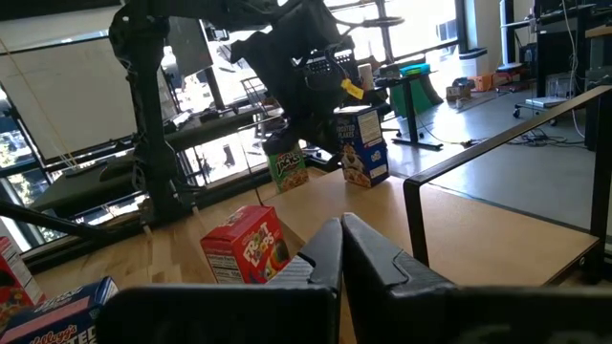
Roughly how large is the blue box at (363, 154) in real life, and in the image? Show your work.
Actual size ≈ 12.6 cm
Edge pixels: (357, 106), (368, 186)
Size in the image = √((368 − 357)² + (186 − 106)²) = 81 px
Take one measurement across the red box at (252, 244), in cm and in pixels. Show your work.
Actual size ≈ 8.1 cm
Edge pixels: (210, 263), (281, 233)
Size in the image = √((281 − 210)² + (263 − 233)²) = 77 px
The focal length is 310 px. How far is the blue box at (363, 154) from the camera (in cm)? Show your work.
Depth = focal length × actual size ÷ size in the image = 310 × 12.6 ÷ 81 = 48.2 cm
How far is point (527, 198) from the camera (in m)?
1.910
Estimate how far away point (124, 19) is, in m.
0.496
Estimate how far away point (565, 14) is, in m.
2.684
